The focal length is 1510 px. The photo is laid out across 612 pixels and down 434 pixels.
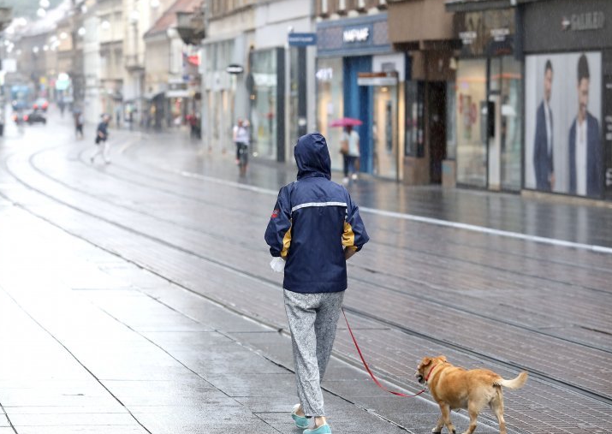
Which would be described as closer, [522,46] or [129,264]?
[129,264]

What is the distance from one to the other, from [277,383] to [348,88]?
33.7 meters

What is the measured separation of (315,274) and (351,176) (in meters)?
29.7

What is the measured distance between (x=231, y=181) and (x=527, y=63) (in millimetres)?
10940

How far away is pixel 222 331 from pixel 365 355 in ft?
5.15

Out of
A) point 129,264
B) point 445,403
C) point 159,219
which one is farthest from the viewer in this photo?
point 159,219

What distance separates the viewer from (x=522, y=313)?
14.2 meters

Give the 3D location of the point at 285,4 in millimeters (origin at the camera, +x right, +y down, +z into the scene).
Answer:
(-690, -7130, 50635)

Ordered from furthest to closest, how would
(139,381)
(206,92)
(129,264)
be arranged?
(206,92)
(129,264)
(139,381)

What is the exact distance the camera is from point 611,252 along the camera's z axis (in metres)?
19.9

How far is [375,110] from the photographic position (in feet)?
136

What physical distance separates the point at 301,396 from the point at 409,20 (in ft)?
93.1

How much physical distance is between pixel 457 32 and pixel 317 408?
2719 centimetres

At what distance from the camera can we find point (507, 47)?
3248 cm

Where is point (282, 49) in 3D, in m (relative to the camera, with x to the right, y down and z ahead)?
(-0.82, -5.75, 51.63)

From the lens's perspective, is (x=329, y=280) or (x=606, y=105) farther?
(x=606, y=105)

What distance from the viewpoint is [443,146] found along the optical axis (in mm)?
38287

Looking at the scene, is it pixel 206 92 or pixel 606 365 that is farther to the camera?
pixel 206 92

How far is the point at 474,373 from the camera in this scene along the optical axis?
823 cm

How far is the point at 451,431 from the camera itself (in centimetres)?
852

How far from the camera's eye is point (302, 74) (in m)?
49.2

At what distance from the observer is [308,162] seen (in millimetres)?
8563

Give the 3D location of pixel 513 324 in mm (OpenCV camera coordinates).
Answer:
(1861, 965, 13485)
